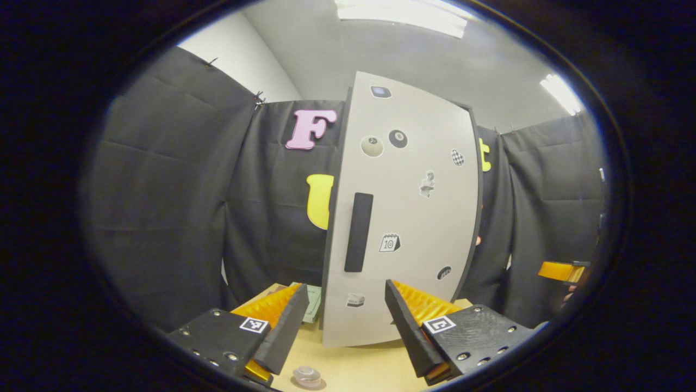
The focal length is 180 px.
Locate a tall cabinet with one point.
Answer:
(414,218)

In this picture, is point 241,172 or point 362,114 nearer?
point 362,114

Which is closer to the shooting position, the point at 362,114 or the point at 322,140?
the point at 362,114

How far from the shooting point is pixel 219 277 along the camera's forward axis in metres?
0.733

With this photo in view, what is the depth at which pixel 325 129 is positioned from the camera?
102.8 cm

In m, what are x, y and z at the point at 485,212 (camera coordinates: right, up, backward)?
(0.863, -0.100, -0.831)

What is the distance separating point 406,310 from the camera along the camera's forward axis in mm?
88

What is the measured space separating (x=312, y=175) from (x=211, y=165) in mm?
619

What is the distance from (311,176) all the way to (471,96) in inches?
98.53

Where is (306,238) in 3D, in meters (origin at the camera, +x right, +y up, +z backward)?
(-0.217, -0.247, -0.885)

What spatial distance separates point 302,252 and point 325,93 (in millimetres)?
2857

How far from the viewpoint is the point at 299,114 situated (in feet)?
3.449

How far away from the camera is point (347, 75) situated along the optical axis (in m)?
1.944

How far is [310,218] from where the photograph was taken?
2.922 feet

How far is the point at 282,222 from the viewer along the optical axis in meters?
0.909

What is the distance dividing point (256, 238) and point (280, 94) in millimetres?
2219

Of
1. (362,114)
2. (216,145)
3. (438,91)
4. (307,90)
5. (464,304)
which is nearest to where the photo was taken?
(362,114)

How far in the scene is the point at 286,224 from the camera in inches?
35.57
